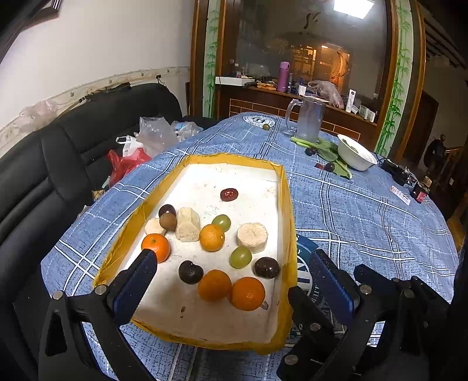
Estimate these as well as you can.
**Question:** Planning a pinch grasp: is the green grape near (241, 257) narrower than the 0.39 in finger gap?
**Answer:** Nope

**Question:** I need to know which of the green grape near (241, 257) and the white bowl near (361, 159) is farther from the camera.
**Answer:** The farther one is the white bowl.

